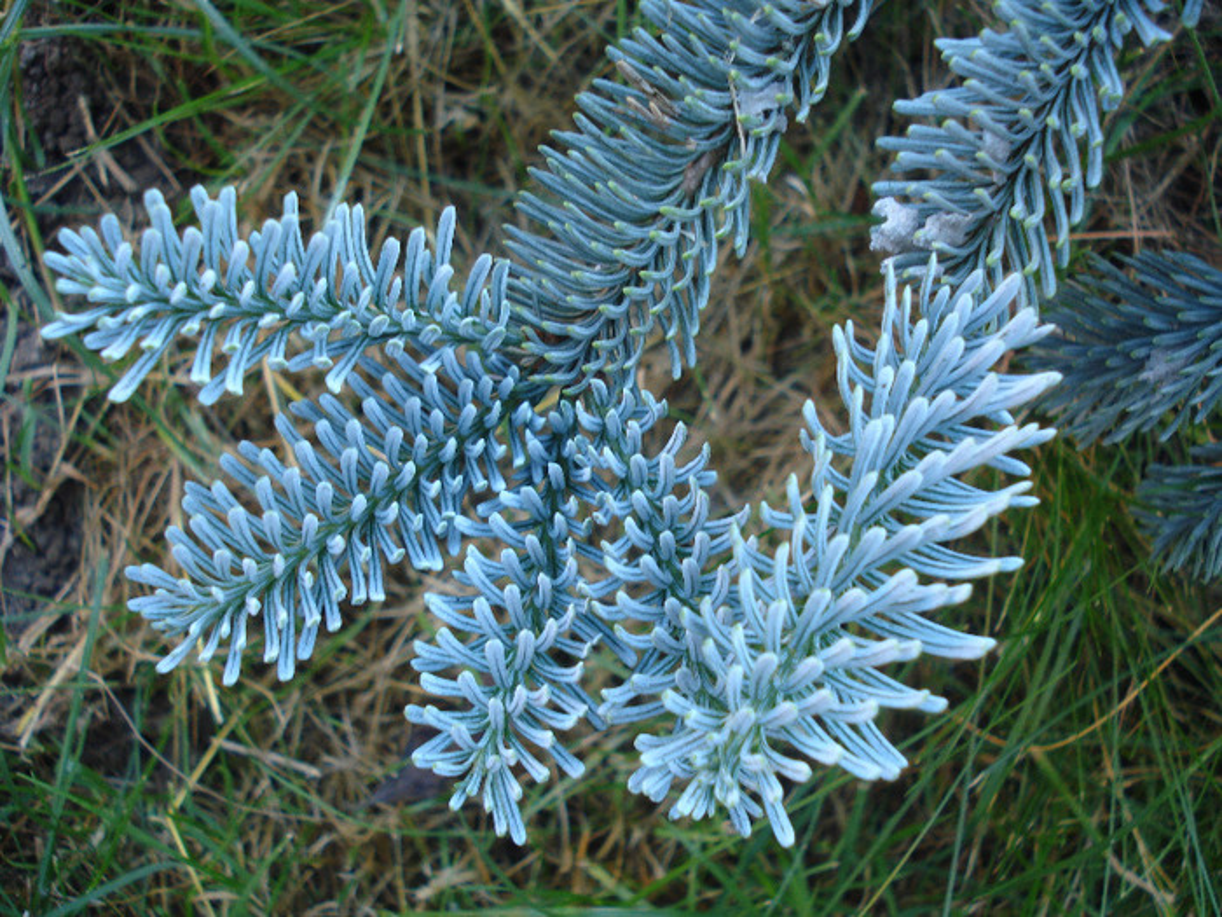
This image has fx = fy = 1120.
Width of the silvery blue foliage at (845, 570) please. Reply in plain English. Answer: Around 50 mm, I'd say.
Could you tell me how long the silvery blue foliage at (845, 570) is in the real world? Reply in plain English. Answer: 120 mm or so.
